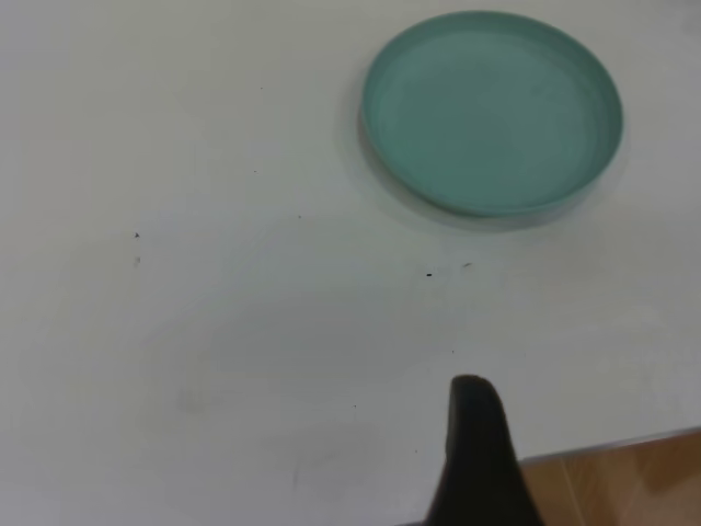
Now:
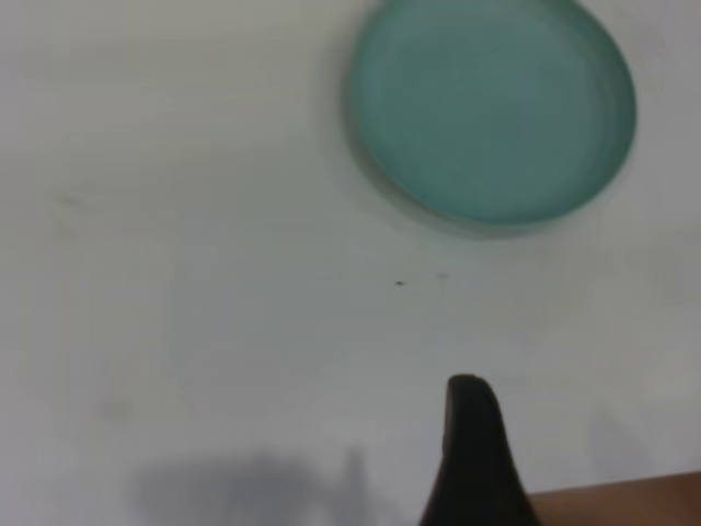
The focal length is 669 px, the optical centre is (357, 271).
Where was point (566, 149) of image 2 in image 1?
[563, 149]
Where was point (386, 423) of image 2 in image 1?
[421, 396]
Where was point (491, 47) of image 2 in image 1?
[484, 75]
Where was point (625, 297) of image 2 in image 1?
[638, 269]
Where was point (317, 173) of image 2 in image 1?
[340, 189]
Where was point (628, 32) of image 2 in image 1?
[607, 51]
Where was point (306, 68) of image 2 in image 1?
[324, 108]
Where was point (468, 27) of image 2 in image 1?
[462, 62]
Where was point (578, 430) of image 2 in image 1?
[608, 391]
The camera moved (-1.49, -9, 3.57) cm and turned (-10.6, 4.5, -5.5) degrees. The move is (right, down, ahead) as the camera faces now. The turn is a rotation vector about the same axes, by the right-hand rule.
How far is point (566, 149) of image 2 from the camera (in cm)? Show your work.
Match in image 1: (563, 149)
Lens distortion: small
Without the rotation = (563, 149) rotated by (10.6, -4.5, 5.5) degrees = (532, 38)
Parallax in y = 38 - 149 = -111 px
Pixels from centre = 38 - 271 = -233 px
Depth = (focal length * move down - pixels from centre * move ahead) / parallax = (669 * (-9) - (-233) * 3.57) / (-111) = (-6021 - (-831.81)) / (-111) = -5189.19 / (-111) = 46.7 cm
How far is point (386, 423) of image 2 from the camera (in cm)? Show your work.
Match in image 1: (421, 396)
Lens distortion: small
Without the rotation = (421, 396) rotated by (10.6, -4.5, 5.5) degrees = (361, 274)
Parallax in y = 274 - 423 = -149 px
Pixels from centre = 274 - 271 = 3 px
Depth = (focal length * move down - pixels from centre * move ahead) / parallax = (669 * (-9) - 3 * 3.57) / (-149) = (-6021 - 10.71) / (-149) = -6031.71 / (-149) = 40.5 cm
